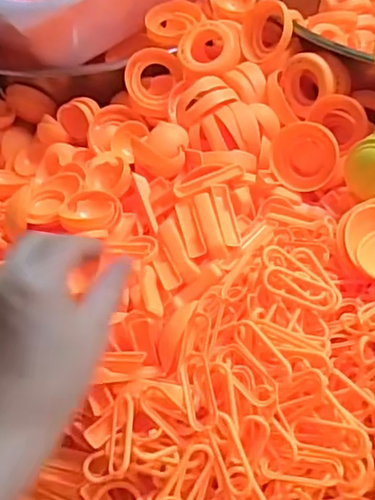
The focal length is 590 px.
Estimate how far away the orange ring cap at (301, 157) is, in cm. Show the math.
Edge pixels: (305, 121), (305, 192)
Physical size ≈ 6.0 cm
Size in the image = 192 - 121 = 71 px
Depth = focal length · physical size / size in the image = 590 · 6.0 / 71 = 49.9 cm
